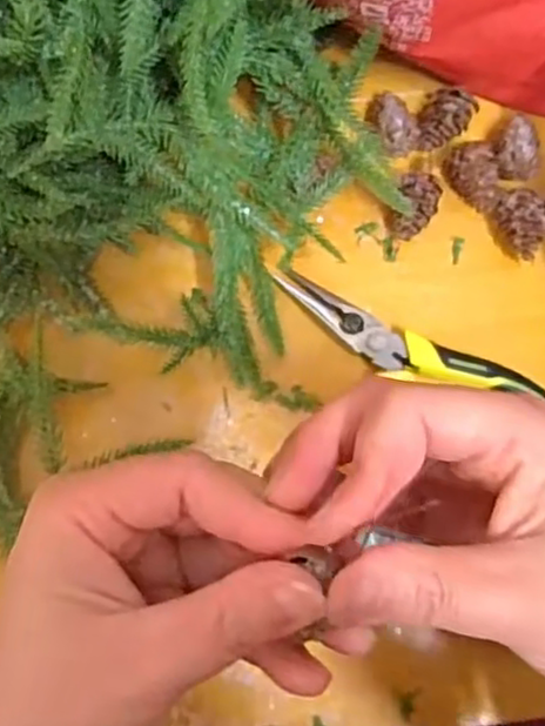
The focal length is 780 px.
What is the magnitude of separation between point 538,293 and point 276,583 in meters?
0.251

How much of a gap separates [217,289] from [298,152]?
0.083 meters

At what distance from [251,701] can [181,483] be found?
18.1 cm

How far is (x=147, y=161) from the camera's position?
340 mm

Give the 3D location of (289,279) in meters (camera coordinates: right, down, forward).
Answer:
(0.008, -0.041, 0.381)

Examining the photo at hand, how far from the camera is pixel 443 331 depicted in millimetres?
383

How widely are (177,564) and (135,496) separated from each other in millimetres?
35

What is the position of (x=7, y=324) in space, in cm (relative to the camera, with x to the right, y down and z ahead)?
(-12.2, -1.8, 35.3)

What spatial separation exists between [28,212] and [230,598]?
202mm

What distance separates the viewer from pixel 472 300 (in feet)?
1.277

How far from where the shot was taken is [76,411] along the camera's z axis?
0.367 meters

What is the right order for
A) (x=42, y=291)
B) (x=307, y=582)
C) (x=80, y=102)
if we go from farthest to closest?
(x=42, y=291), (x=80, y=102), (x=307, y=582)

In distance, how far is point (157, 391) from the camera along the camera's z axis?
37.6 centimetres

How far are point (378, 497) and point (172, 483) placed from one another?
0.174 ft

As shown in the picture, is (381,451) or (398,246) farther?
(398,246)

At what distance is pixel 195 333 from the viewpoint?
13.86 inches

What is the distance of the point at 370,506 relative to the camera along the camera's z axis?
19.9 cm

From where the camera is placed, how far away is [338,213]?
1.302ft

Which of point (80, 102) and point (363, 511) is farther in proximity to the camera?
point (80, 102)

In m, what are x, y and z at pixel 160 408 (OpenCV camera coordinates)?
(-0.054, 0.021, 0.375)

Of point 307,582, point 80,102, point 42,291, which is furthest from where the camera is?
point 42,291

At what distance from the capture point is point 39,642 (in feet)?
0.675
